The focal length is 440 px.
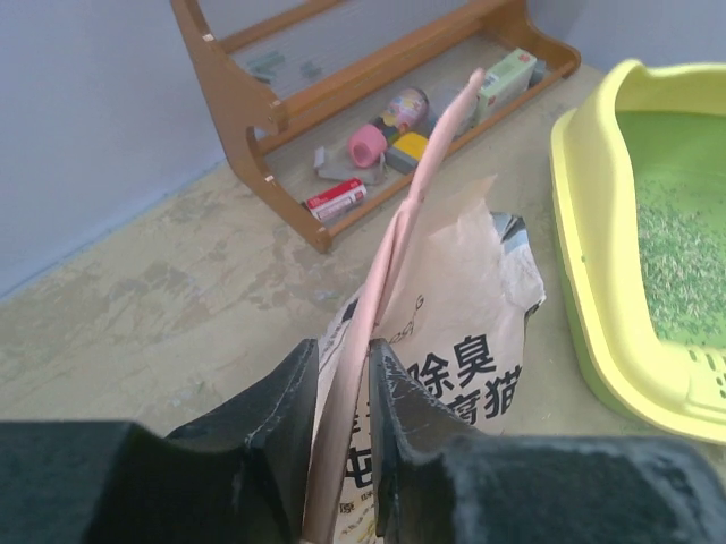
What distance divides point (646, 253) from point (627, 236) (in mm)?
144

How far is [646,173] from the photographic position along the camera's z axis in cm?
53.8

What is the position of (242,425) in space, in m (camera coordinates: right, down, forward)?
(-0.023, 0.027, 0.079)

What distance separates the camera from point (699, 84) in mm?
432

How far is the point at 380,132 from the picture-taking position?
20.79 inches

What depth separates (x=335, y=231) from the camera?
0.473 meters

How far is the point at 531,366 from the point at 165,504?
1.353ft

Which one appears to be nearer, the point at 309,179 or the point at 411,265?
the point at 411,265

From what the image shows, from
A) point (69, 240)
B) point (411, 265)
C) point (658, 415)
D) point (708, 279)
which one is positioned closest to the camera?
point (411, 265)

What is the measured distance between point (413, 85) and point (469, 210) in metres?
0.505

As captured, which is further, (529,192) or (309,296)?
(529,192)

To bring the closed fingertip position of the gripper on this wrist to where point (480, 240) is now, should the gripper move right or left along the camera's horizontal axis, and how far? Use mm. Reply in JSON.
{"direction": "right", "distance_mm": 61}

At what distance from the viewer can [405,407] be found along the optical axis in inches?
3.63

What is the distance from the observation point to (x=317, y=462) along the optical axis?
127 mm

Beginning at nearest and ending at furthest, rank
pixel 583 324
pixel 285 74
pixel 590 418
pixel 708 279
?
pixel 583 324
pixel 590 418
pixel 285 74
pixel 708 279

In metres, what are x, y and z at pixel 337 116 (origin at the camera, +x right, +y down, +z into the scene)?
(-0.043, -0.219, 0.604)

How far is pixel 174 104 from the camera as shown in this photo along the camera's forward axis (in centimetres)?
49.8

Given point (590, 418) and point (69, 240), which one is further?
point (69, 240)

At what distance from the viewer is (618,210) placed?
0.346 metres

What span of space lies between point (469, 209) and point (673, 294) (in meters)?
0.361

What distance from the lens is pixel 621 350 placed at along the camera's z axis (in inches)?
12.74

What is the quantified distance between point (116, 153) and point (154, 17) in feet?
0.483

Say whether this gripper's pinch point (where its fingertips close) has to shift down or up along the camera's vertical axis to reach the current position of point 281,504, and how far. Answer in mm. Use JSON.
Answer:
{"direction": "down", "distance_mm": 23}

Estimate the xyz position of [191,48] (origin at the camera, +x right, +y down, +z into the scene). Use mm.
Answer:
(-169, -216, 414)

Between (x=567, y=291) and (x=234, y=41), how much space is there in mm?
413

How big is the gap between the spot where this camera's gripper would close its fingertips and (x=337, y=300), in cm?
30.9

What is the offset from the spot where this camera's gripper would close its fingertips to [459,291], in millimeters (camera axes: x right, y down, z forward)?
(51, -17, 59)
